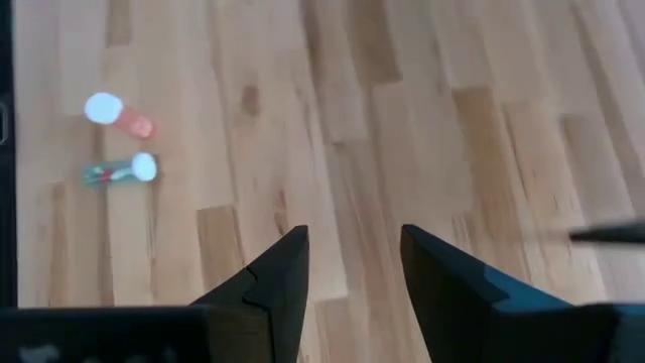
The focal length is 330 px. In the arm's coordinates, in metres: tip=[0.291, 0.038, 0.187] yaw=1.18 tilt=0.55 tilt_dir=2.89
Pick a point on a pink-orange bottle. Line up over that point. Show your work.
Pink-orange bottle: pixel (108, 111)
Where the gripper would land: (359, 241)
Error right in the image ~ -0.206 m
Error up in the image ~ 0.107 m
Image right, in the arm's axes = (cos(yaw), sin(yaw)) = (cos(1.18), sin(1.18)) = (0.381, 0.925)
Image up, in the arm's axes = (-sin(yaw), cos(yaw)) = (-0.925, 0.381)
Move = error right * image right + error up * image up = -0.206 * (0.381, 0.925) + 0.107 * (-0.925, 0.381) = (-0.177, -0.150) m
Goal = tip + move = (0.291, 0.038) + (-0.177, -0.150) = (0.114, -0.112) m
Length of the move = sqrt((-0.177)**2 + (-0.150)**2) = 0.232 m
Lined up to begin with (within 0.02 m)? 0.232 >= 0.02, so no
